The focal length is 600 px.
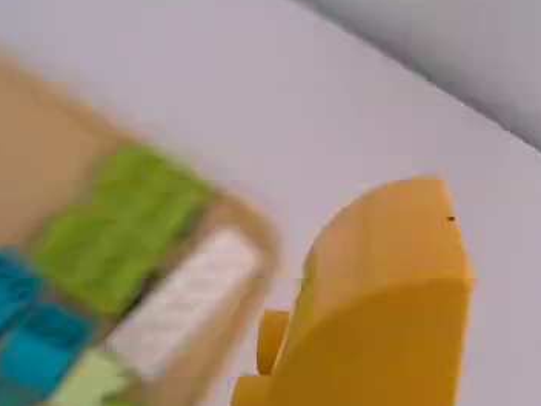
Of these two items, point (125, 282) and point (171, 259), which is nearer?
point (125, 282)

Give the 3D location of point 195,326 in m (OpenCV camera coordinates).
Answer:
(-0.041, 0.068, 0.333)

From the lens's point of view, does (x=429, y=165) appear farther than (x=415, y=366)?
Yes

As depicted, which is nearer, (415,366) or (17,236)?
(415,366)

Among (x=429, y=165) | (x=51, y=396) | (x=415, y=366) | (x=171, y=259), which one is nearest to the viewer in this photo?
(x=415, y=366)

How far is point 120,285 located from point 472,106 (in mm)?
324

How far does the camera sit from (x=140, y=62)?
0.411 meters

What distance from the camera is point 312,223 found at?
0.390m

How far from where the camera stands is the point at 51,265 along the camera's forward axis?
32.0cm

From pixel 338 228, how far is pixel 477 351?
344 millimetres

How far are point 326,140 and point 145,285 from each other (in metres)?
0.162

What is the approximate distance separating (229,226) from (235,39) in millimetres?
147

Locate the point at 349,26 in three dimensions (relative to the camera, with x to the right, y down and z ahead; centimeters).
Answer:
(6.5, -14.3, 49.2)

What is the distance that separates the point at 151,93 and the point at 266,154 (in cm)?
8.4

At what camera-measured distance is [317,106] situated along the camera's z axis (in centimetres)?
42.8

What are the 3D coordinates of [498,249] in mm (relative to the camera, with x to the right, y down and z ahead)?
(163, 33, 414)

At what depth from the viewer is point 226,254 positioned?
35.0 cm

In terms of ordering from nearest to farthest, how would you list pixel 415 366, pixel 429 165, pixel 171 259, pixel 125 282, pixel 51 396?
pixel 415 366
pixel 51 396
pixel 125 282
pixel 171 259
pixel 429 165

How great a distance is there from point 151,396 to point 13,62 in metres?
0.215

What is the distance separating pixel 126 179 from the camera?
34.2 centimetres

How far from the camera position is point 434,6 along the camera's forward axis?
43.8 cm

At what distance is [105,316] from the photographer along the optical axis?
1.074 ft

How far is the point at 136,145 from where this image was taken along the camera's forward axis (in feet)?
1.183
